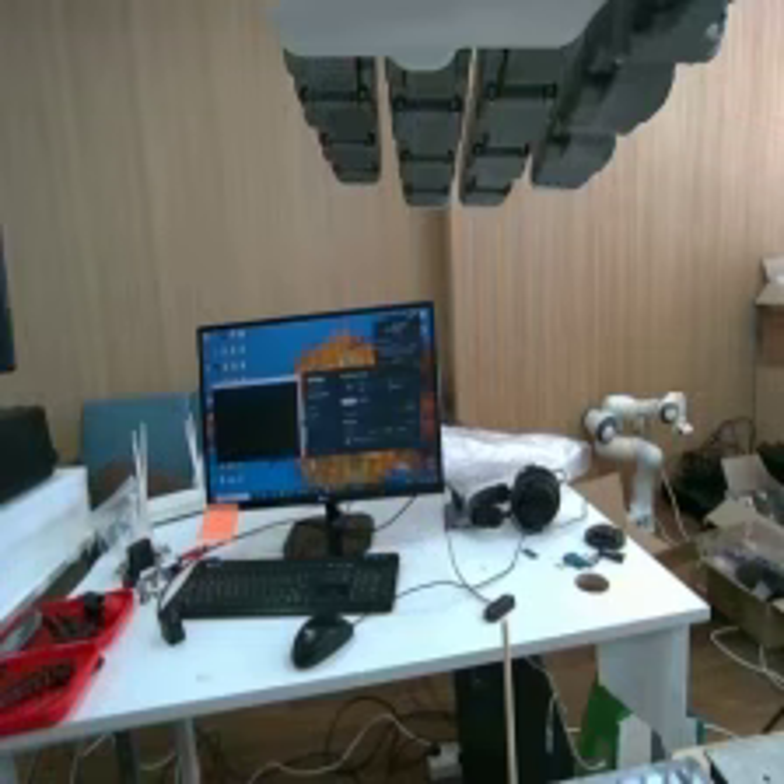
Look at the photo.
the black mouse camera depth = 77 cm
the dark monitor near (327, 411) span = 54 cm
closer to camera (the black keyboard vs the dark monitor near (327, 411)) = the black keyboard
